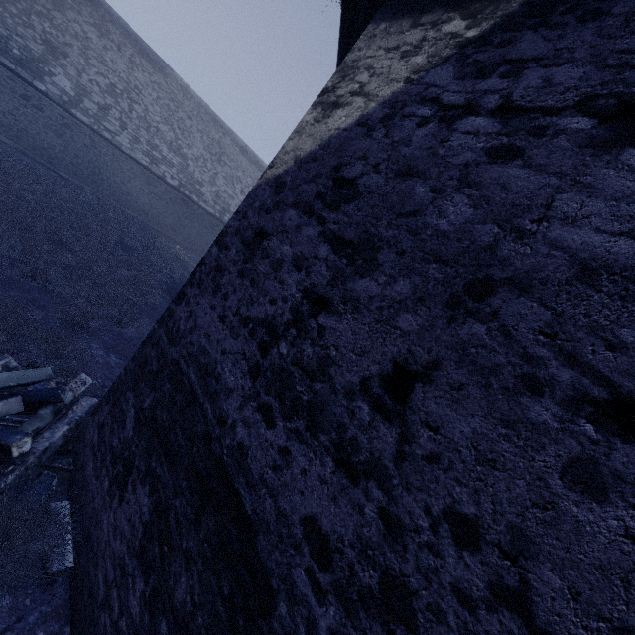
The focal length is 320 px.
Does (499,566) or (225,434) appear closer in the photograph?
(499,566)

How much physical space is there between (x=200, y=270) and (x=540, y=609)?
3.98 m

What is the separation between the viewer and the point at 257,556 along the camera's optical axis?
80.7 inches

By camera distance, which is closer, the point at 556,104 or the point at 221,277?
the point at 556,104

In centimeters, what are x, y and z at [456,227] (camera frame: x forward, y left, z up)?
(203, -89, 57)

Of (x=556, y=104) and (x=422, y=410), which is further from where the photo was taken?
(x=556, y=104)

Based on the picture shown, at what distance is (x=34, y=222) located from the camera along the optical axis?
935 cm

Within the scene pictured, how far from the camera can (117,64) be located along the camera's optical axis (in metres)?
18.9

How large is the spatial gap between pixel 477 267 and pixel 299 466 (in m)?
1.67

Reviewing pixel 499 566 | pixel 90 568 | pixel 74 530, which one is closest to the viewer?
pixel 499 566

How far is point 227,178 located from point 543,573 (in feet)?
89.0

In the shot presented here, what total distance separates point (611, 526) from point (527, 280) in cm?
108

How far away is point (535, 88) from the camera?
206cm

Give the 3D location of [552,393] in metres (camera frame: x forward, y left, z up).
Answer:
(1.43, -1.06, -0.34)

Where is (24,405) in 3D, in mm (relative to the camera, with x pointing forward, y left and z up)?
(4047, 3737, -1119)

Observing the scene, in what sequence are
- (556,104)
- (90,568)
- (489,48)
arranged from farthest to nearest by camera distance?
1. (90,568)
2. (489,48)
3. (556,104)

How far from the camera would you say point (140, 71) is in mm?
20109

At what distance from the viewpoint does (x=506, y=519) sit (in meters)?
1.38

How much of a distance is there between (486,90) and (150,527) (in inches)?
174

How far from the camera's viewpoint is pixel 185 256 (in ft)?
59.0

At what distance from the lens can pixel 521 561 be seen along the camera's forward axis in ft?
4.29

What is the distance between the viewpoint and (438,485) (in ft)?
5.17

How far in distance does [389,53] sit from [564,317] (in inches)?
127
